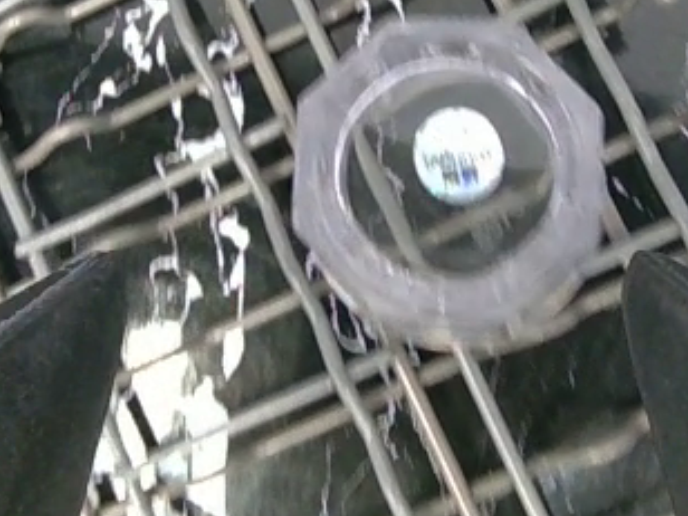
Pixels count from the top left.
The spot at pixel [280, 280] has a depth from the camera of 214 millimetres.
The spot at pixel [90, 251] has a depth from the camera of 220 millimetres.
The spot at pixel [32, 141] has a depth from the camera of 221 millimetres.
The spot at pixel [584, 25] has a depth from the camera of 189 millimetres.
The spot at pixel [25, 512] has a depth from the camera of 114 millimetres.
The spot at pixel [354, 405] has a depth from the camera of 207 millimetres.
